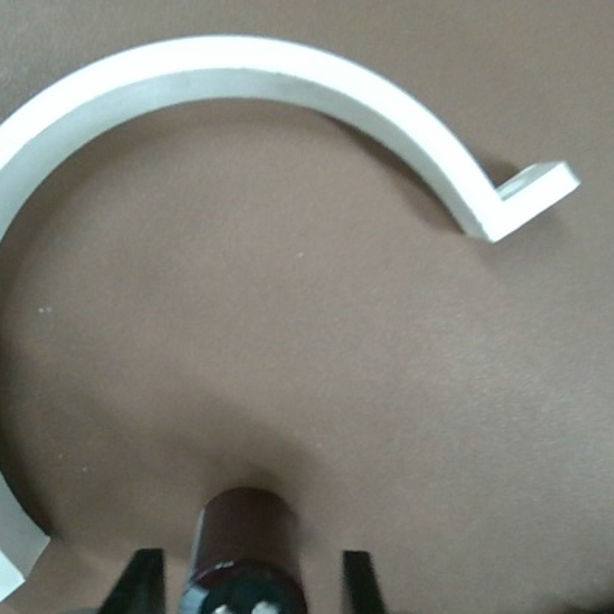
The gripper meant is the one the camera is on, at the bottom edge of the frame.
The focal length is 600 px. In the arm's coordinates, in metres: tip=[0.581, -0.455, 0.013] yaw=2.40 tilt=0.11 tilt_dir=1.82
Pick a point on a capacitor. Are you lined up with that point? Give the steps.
Capacitor: at (244, 600)
Spot straight below the gripper: (250, 606)
Gap right in the image ≈ -0.001 m
Gap up in the image ≈ 0.018 m
Image right, in the arm's axes = (cos(yaw), sin(yaw)) = (cos(2.40), sin(2.40)) = (-0.737, 0.675)
Image up, in the arm's axes = (-sin(yaw), cos(yaw)) = (-0.675, -0.737)
Move = gap right × image right + gap up × image up = -0.001 × (-0.737, 0.675) + 0.018 × (-0.675, -0.737) = (-0.011, -0.014) m
Goal = tip + move = (0.581, -0.455) + (-0.011, -0.014) = (0.570, -0.469) m
Distance to move = √((-0.011)² + (-0.014)²) = 0.018 m
Lined up (within 0.02 m)? 0.018 < 0.02, so yes
